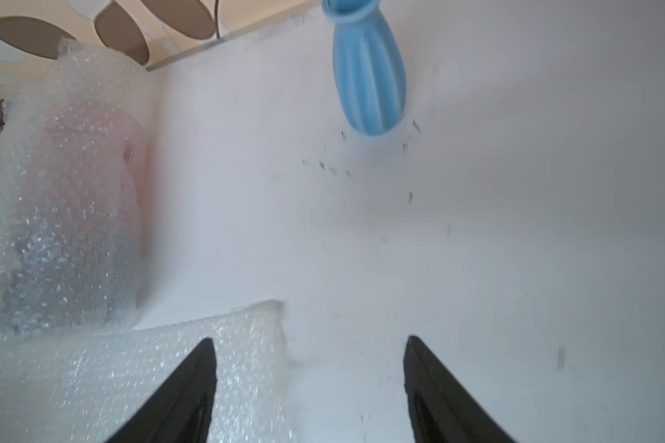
<question>If every pixel's y were replaced by height minus y, which side would the bubble wrap at (50, 391) land on, left or right?</question>
<answer>left</answer>
<question>Which side edge of the image, right or left, would the bubble wrap at (50, 391) reach if pushed sideways along the longest route out?</question>
<answer>right</answer>
<question>Suppose the picture is rotated 360 degrees. Which side of the gripper would the pale blue vase then be on, right or left?</question>
<answer>right</answer>
<question>Would a rule saying the gripper must be to the left of the pale blue vase, in the camera's view, be satisfied?</question>
<answer>yes</answer>
